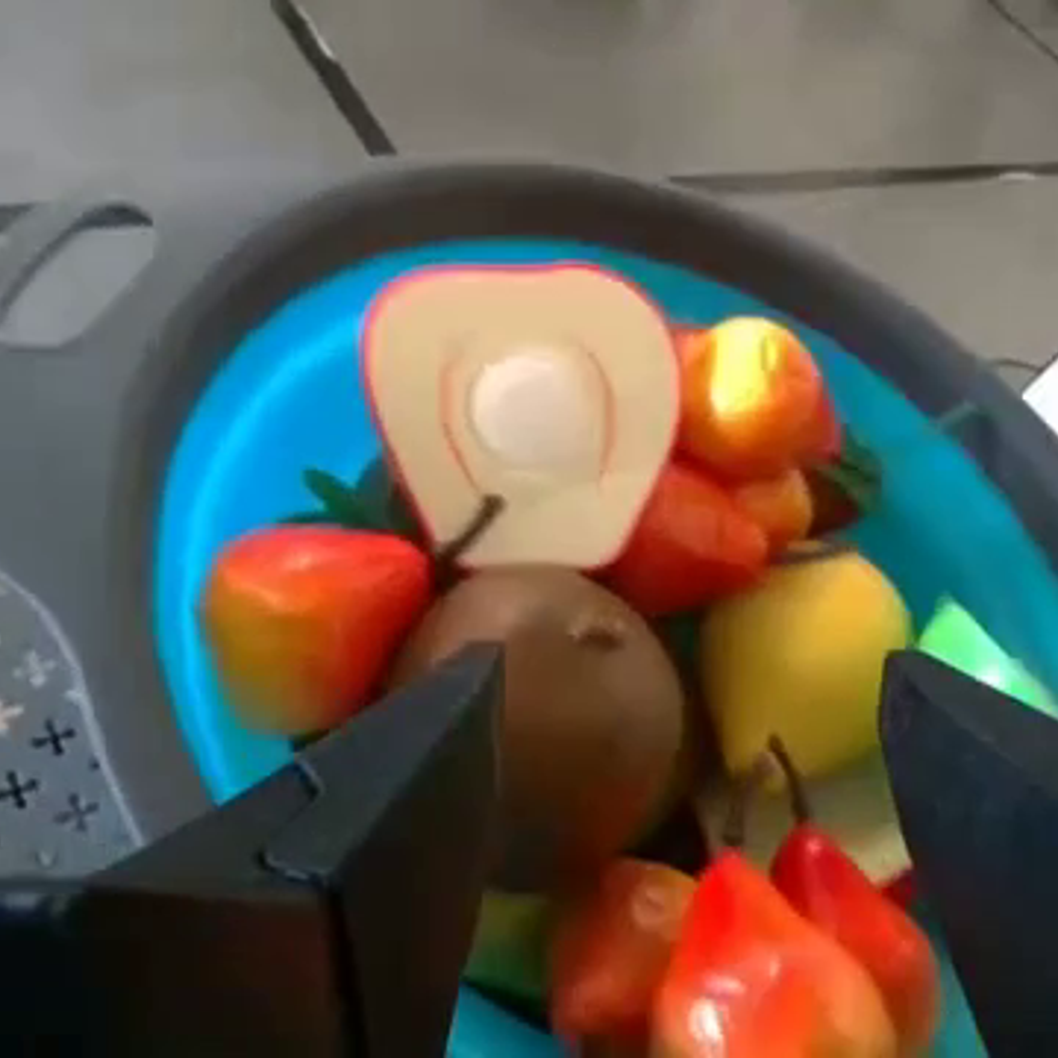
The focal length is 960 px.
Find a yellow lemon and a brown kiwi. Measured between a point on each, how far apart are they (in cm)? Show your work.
Yellow lemon: at (818, 648), depth ~ 17.8 cm
Brown kiwi: at (553, 692), depth ~ 13.7 cm
Gap across the image ~ 4.7 cm
Depth gap = 17.8 - 13.7 = 4.1 cm
Distance = sqrt(gap across the image**2 + depth gap**2) = sqrt(4.7**2 + 4.1**2) = 6.2 cm
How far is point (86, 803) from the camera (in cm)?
17.5
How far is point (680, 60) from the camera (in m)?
2.976
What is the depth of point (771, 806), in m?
0.172
